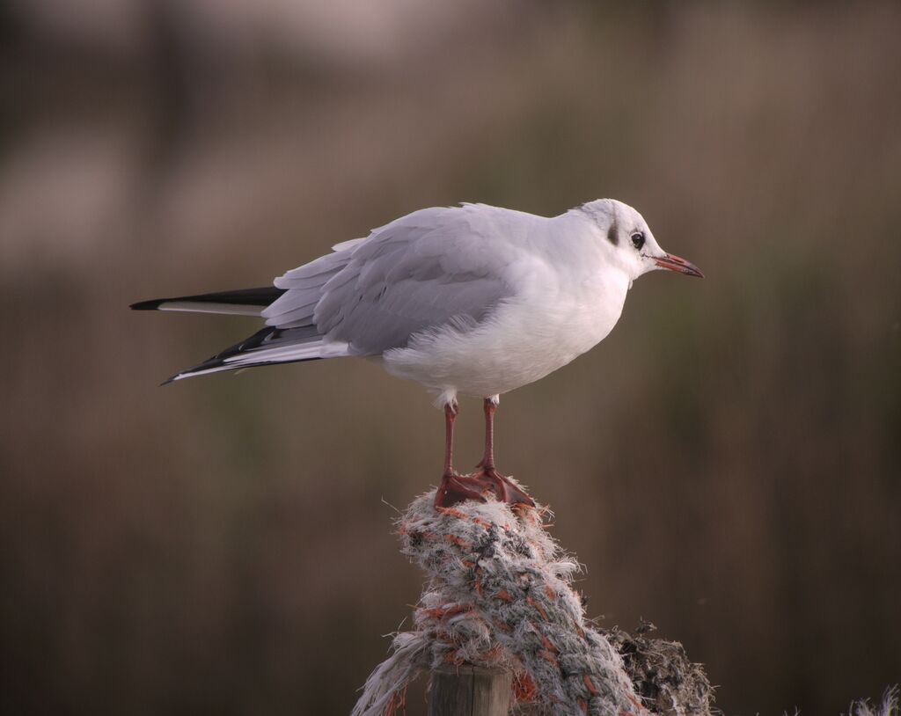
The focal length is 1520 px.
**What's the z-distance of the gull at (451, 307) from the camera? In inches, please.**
36 inches.

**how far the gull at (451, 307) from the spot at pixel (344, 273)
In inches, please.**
3 inches.

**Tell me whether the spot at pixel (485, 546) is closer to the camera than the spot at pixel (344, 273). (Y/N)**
Y.

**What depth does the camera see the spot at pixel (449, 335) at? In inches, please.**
35 inches.

